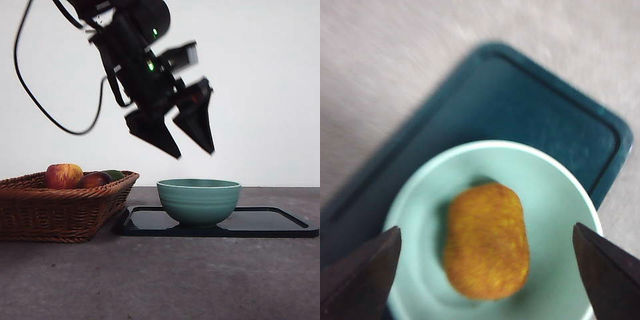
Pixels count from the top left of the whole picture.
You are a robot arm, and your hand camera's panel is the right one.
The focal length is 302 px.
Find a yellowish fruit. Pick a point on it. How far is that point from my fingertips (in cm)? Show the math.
Where the fingertips would meet: pixel (490, 233), depth ≈ 12.3 cm
Yellowish fruit: pixel (487, 242), depth ≈ 18.0 cm
Ahead = object depth - fingertip depth = 18.0 - 12.3 = 5.7 cm
Right of the fingertips ≈ -0.2 cm
Down from the fingertips ≈ 1.9 cm
Straight-line distance = sqrt(ahead^2 + right^2 + down^2) = sqrt(5.7^2 + (-0.2)^2 + 1.9^2) = 6.0 cm
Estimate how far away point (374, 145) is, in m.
0.244
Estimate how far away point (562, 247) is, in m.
0.206
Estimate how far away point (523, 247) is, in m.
0.186
